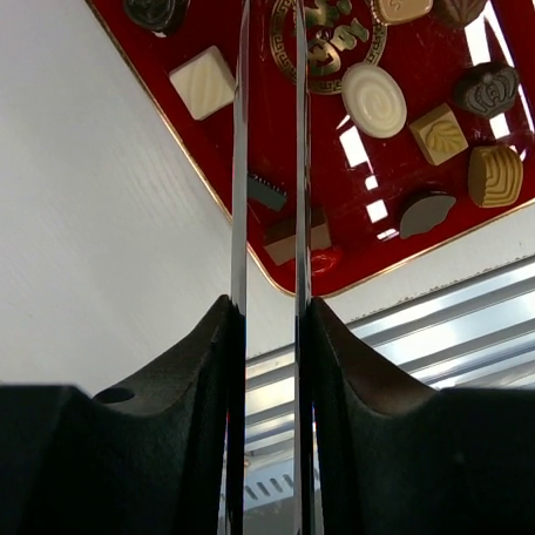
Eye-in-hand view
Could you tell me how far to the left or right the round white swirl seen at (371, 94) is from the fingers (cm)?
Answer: Right by 4.7 cm
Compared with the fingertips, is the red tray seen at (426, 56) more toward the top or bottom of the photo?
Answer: Top
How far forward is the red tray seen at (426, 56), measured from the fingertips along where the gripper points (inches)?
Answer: Approximately 5.1 in
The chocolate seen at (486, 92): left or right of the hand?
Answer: Right
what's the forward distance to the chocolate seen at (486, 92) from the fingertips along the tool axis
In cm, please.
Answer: Approximately 10.9 cm
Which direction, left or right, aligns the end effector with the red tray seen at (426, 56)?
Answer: Right
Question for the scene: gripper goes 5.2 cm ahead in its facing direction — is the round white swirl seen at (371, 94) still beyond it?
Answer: Yes
